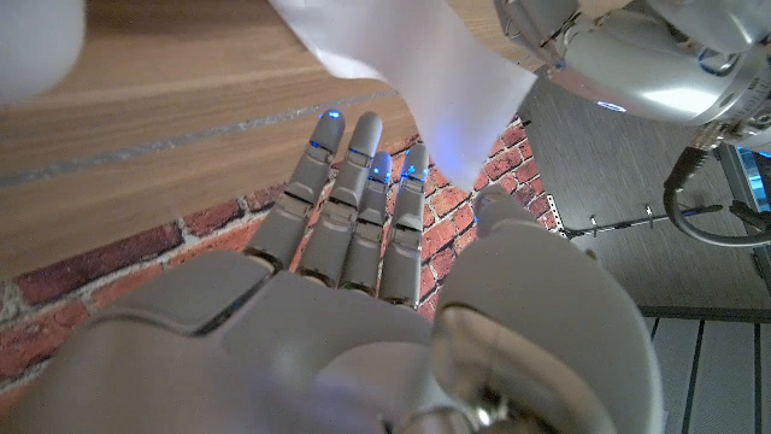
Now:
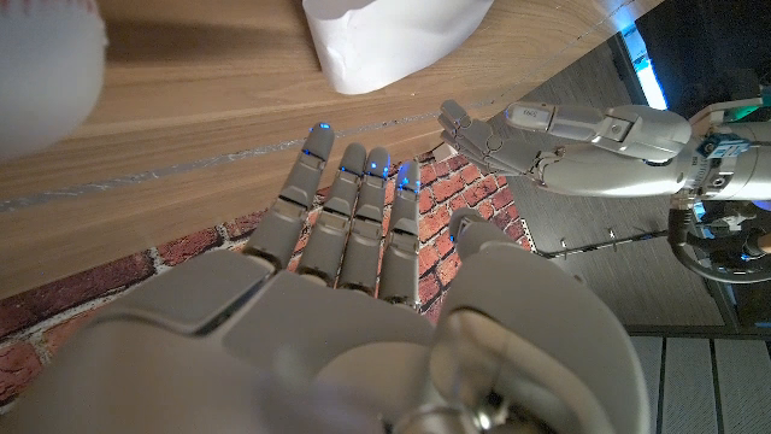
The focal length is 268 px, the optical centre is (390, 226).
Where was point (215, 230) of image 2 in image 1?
[236, 203]
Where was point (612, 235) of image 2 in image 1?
[649, 212]
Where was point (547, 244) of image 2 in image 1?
[575, 220]
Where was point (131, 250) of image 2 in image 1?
[161, 220]
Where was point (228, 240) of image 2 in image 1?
[248, 212]
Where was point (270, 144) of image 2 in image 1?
[279, 112]
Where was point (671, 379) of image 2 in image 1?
[706, 363]
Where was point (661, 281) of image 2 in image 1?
[704, 261]
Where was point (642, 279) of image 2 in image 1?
[681, 258]
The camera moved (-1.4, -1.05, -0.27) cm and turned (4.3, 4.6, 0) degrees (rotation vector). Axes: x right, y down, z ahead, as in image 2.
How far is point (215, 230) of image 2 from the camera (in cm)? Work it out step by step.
Match in image 1: (236, 203)
Lens distortion: small
Corrected for the turn = (236, 203) rotated by (-4.3, -4.6, 0) degrees = (207, 223)
Disparity in x = 207 - 215 = -8 px, too small to triangulate
Estimated depth: about 49.2 cm
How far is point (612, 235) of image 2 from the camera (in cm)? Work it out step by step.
Match in image 1: (649, 212)
Lens distortion: small
Corrected for the turn = (649, 212) rotated by (-4.3, -4.6, 0) degrees = (610, 232)
Disparity in y = 232 - 235 = -3 px, too small to triangulate
Estimated depth: about 177.5 cm
